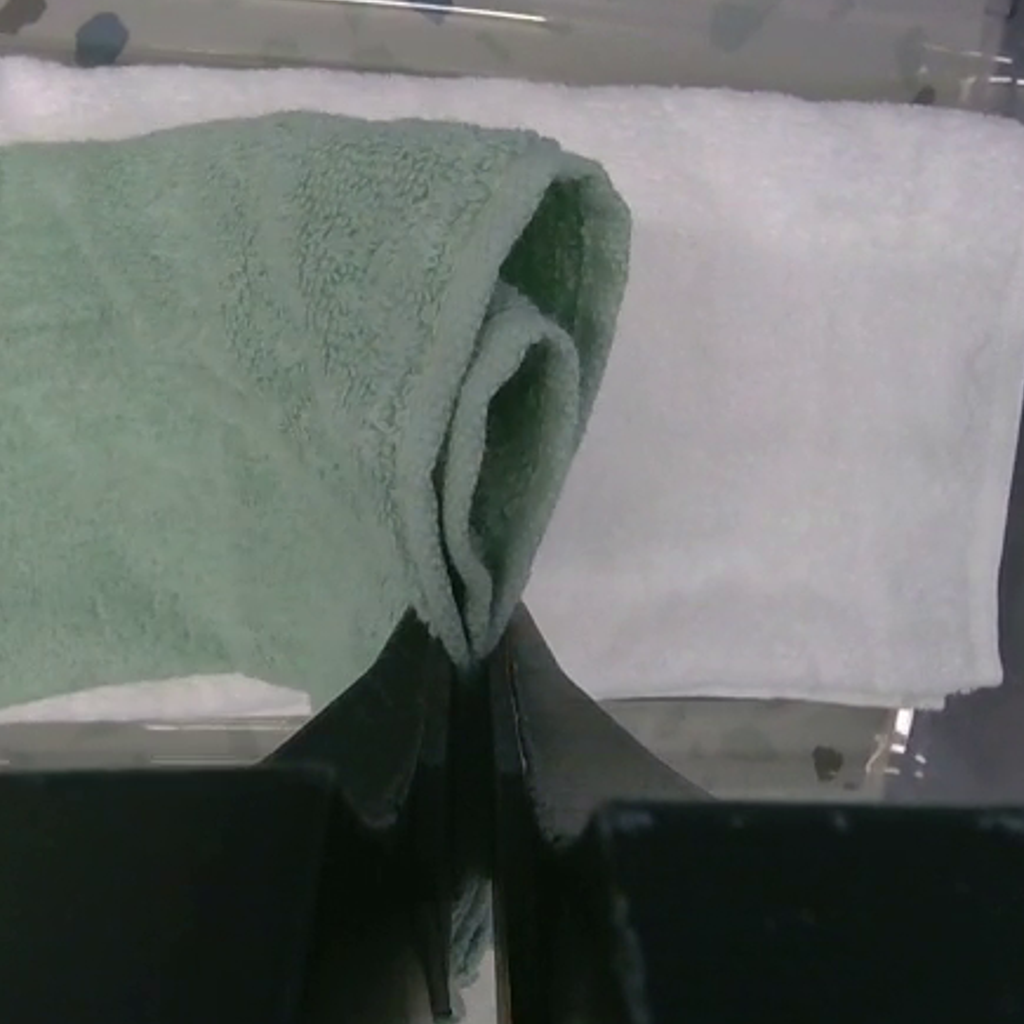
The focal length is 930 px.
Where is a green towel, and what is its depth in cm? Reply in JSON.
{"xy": [208, 396], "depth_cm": 19.9}
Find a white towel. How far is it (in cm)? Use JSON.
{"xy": [778, 526], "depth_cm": 25.5}
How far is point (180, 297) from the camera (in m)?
0.185
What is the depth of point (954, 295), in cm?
24.7
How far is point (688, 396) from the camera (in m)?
0.242
